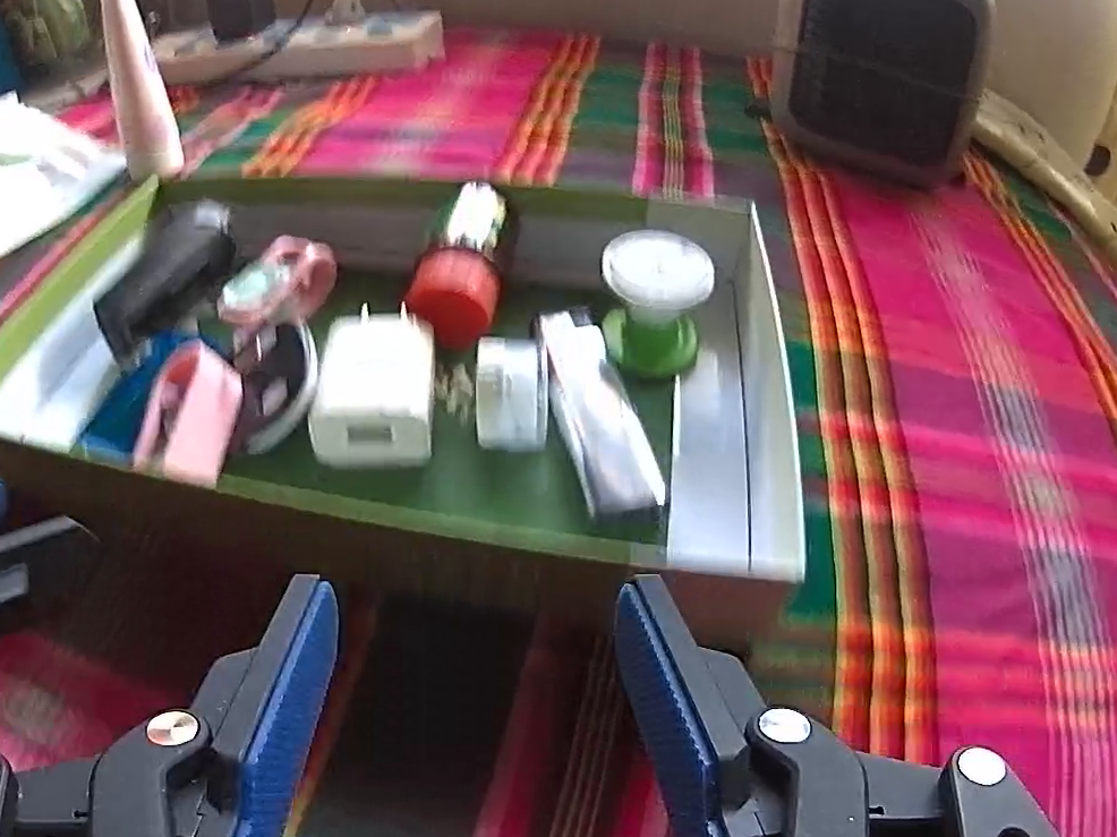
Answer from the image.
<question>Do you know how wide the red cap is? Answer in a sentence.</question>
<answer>A grasp on the red cap requires a jaw opening of about 3.0 centimeters.</answer>
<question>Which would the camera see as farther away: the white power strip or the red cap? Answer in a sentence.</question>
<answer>Of the white power strip and the red cap, the one farther from the camera is the white power strip.</answer>
